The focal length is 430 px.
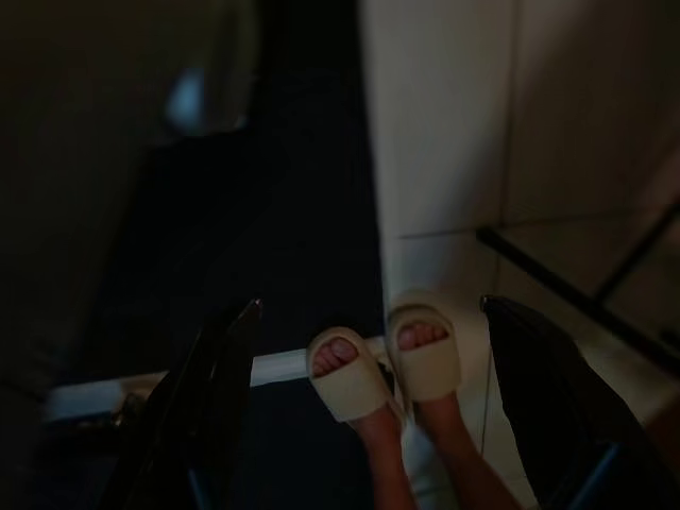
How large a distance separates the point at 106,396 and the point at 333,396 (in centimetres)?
39.2

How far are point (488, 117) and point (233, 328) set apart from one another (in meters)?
0.642

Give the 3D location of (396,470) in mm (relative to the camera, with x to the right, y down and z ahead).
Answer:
(92, 379, 717)

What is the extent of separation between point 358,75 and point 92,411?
715 millimetres

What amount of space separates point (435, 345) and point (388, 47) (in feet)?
1.575

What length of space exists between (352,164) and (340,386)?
37.6cm

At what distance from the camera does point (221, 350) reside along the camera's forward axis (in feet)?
0.282

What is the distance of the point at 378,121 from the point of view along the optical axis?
2.054 feet

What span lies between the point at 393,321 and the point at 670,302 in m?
0.581

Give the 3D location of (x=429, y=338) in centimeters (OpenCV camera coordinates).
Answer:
(15.3, 16.2, 74.7)

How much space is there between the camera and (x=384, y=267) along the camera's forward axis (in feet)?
2.370

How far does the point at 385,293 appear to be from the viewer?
0.742 meters

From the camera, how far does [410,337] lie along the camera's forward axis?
0.744 m

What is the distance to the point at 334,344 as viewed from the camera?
0.735 meters

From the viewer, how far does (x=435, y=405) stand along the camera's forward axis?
2.468 feet

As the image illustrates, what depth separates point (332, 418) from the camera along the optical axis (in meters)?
0.837

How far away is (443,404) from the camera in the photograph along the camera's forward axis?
0.752 m

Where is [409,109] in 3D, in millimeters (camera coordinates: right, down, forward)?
(97, -196, 619)
